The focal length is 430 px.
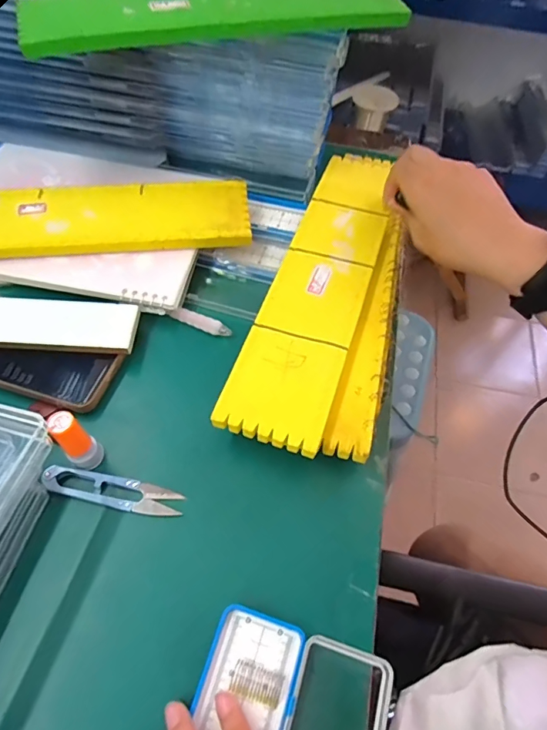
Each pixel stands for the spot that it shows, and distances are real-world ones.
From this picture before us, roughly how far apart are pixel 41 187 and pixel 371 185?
341 mm

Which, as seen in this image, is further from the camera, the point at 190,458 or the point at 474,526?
the point at 474,526

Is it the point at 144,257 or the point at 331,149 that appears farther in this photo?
the point at 331,149

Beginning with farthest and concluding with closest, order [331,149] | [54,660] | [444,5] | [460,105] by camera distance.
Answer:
[460,105], [444,5], [331,149], [54,660]

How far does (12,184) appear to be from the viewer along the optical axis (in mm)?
460

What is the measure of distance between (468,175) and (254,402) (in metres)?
0.270

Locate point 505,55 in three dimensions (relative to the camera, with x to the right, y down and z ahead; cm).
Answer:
(75.4, -100.3, 149.0)

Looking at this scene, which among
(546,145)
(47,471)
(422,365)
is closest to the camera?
(47,471)

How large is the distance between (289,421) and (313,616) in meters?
0.132

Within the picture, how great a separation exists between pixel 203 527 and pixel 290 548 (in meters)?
0.064

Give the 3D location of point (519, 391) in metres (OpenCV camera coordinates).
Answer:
(0.690, 0.078, 1.225)

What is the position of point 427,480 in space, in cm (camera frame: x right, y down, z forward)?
(37.4, 28.5, 104.4)

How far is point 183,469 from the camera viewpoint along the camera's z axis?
12.80 inches

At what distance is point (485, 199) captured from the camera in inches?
15.05

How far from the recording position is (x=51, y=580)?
0.900ft

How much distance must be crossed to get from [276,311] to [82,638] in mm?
273

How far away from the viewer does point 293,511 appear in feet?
1.030

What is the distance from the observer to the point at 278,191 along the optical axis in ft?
1.626

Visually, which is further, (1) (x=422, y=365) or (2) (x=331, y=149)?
(1) (x=422, y=365)

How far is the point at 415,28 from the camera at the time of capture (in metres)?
1.581

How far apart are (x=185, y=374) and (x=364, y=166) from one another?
305 millimetres

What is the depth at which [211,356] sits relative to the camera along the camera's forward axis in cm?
38.4

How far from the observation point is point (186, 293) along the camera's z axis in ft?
1.324
